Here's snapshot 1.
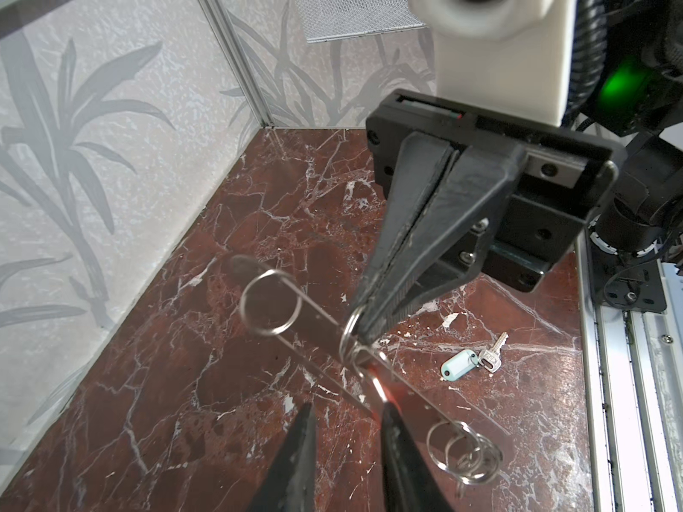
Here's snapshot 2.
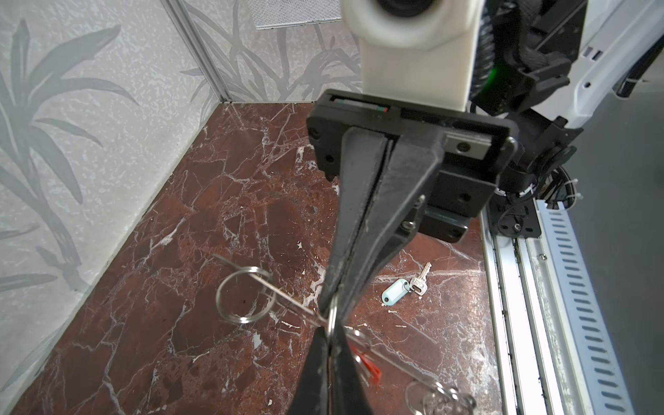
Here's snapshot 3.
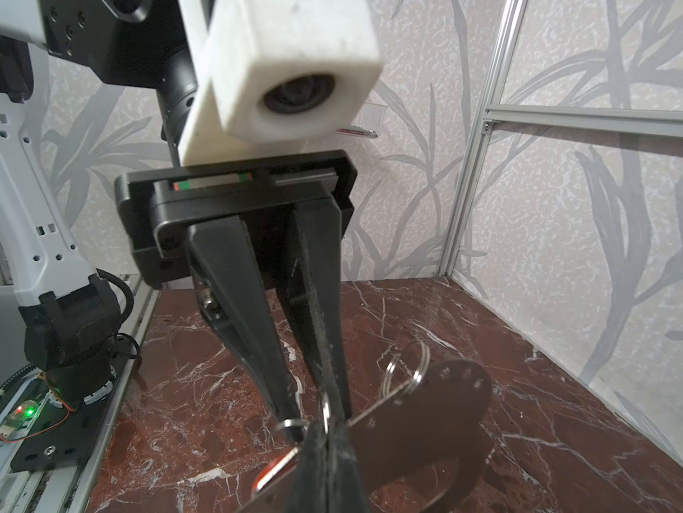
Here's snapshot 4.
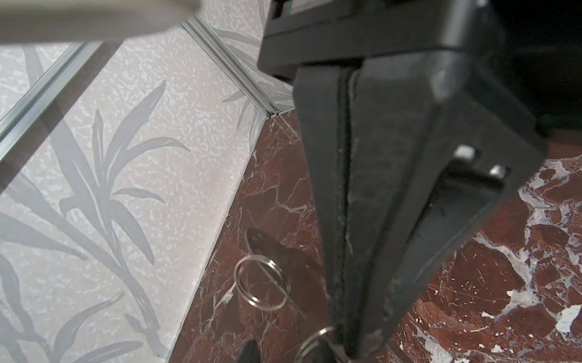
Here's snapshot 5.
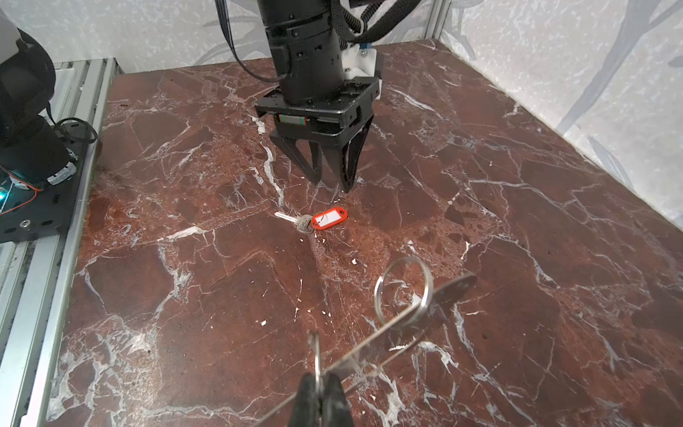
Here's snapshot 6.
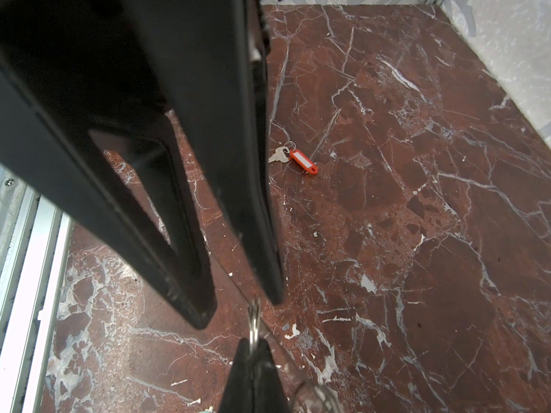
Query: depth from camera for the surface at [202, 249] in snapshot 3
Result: approx. 107 millimetres
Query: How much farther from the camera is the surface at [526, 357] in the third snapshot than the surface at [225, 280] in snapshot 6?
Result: 330 millimetres
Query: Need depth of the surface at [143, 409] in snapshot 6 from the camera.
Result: approx. 211 millimetres
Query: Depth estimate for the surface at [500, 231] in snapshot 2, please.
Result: approx. 375 millimetres
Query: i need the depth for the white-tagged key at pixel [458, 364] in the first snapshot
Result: approx. 359 millimetres
